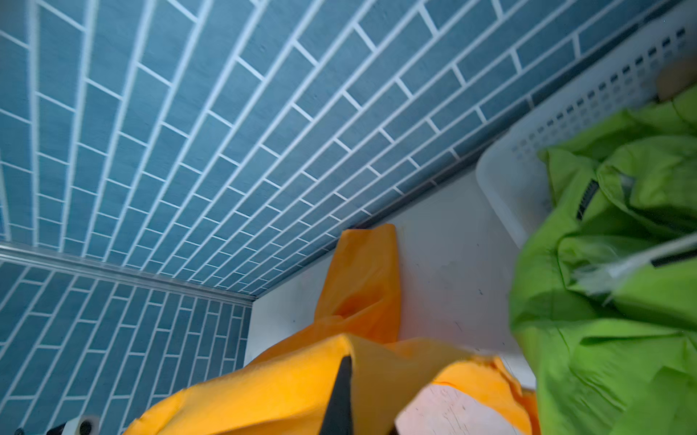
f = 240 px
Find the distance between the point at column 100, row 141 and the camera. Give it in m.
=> 0.385 m
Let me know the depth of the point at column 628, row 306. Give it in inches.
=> 7.0 in
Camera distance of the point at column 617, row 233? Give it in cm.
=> 22.8 cm
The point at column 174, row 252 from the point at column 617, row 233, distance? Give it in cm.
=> 84.0 cm
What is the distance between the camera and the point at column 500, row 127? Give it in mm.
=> 404 mm
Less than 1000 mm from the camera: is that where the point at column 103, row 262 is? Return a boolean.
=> true
